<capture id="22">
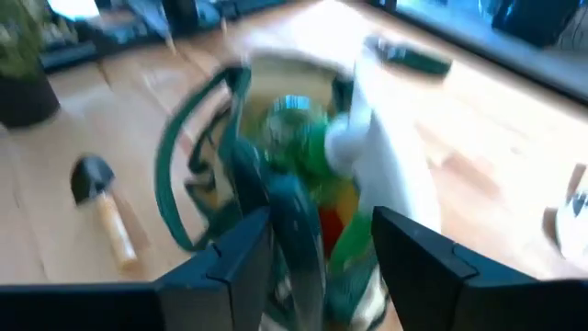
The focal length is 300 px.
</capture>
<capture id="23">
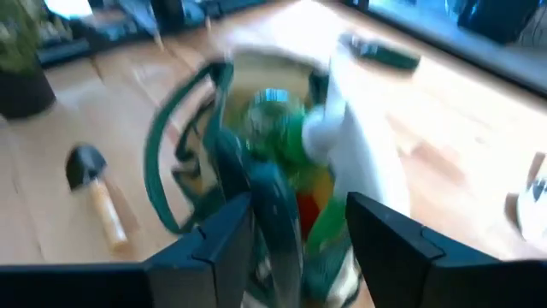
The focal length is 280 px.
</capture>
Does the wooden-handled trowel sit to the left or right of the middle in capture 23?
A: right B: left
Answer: B
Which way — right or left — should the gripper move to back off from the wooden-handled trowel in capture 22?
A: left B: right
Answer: B
